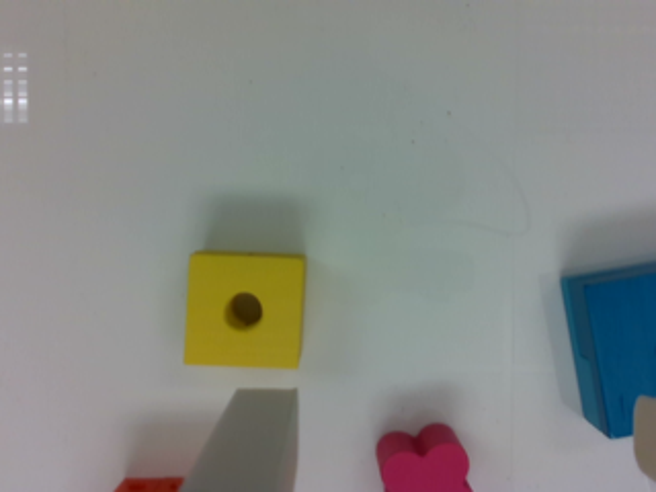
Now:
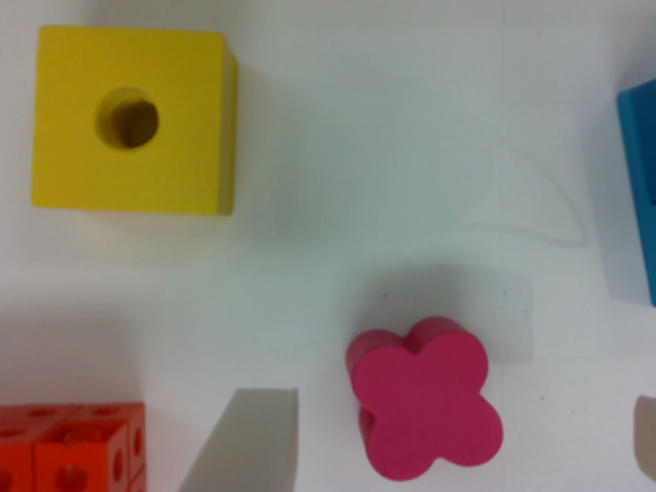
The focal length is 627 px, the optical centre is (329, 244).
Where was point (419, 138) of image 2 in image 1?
[426, 304]
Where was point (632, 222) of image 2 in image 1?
[570, 362]
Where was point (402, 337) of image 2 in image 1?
[414, 437]
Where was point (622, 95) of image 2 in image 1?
[563, 279]
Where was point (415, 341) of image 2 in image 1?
[422, 443]
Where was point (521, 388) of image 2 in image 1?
[494, 471]
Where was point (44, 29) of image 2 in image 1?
[192, 256]
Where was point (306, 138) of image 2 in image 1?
[351, 304]
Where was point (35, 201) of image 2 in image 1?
[187, 362]
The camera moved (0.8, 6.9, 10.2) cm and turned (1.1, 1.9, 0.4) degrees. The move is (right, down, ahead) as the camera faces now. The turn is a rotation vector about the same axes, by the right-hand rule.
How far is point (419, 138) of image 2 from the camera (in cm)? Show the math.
Same point in image 1: (426, 304)
Lens distortion: small
Corrected for the turn = (426, 304) rotated by (-1.1, -1.9, -0.4) degrees = (405, 315)
Disparity in y = 315 - 138 = 177 px
Pixels from centre = 315 - 244 = 71 px
Depth = (focal length · move down - pixels from centre · move ahead) / disparity = (627 · 6.9 - 71 · 10.2) / 177 = (4326.3 - 724.2) / 177 = 3602.1 / 177 = 20.4 cm
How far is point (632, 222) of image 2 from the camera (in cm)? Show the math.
Same point in image 1: (570, 362)
Lens distortion: small
Corrected for the turn = (570, 362) rotated by (-1.1, -1.9, -0.4) degrees = (548, 371)
Disparity in y = 371 - 222 = 149 px
Pixels from centre = 371 - 244 = 127 px
Depth = (focal length · move down - pixels from centre · move ahead) / disparity = (627 · 6.9 - 127 · 10.2) / 149 = (4326.3 - 1295.4) / 149 = 3030.9 / 149 = 20.3 cm
